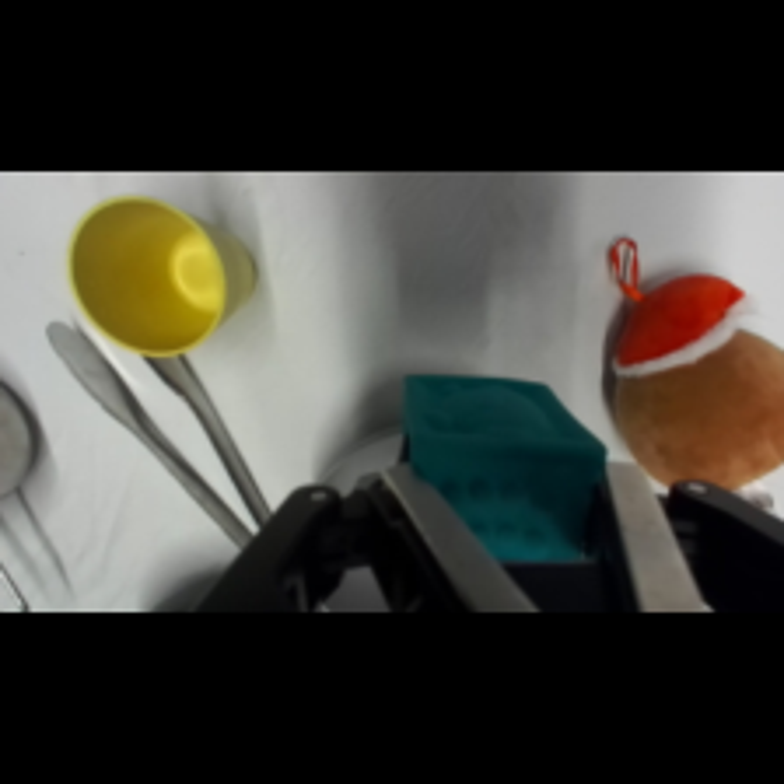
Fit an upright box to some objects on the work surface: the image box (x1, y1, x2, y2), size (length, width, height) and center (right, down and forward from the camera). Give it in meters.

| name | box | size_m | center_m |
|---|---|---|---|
| yellow cup | [70, 196, 256, 357] | [0.081, 0.075, 0.078] | [-0.123, -0.069, 0.252] |
| metal utensil | [46, 322, 252, 550] | [0.204, 0.016, 0.025] | [-0.172, 0.038, 0.312] |

